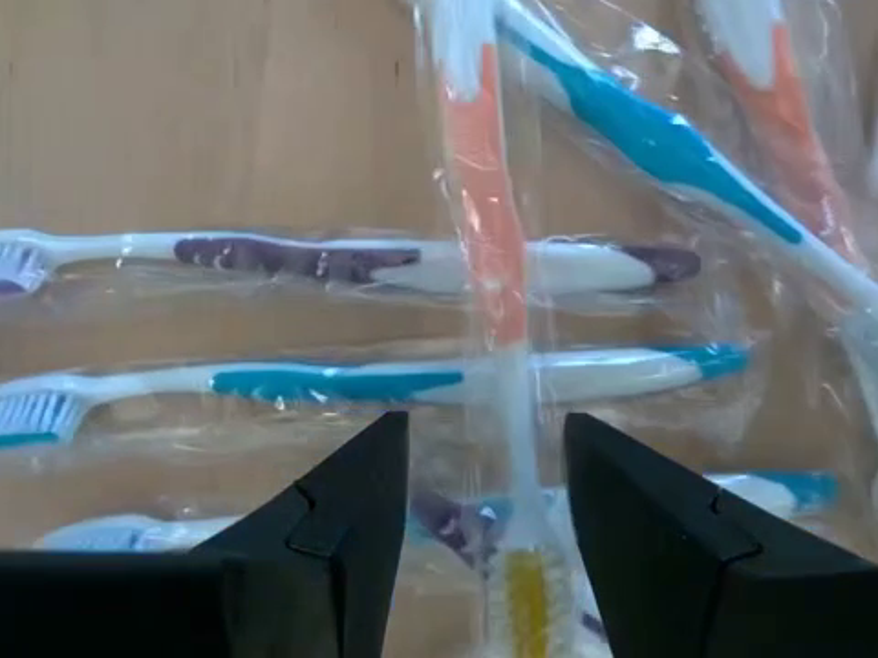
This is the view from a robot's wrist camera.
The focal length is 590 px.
Question: Would moving the gripper leftward in the image take it from the blue-handled toothbrush at (335, 382) toward the orange-handled toothbrush at (483, 240)? Format: JSON
Answer: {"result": "no"}

Question: Suppose the camera were aimed squarely at the blue-handled toothbrush at (335, 382). Which way, right or left, should it pan to center the orange-handled toothbrush at (483, 240)? Format: JSON
Answer: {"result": "right"}

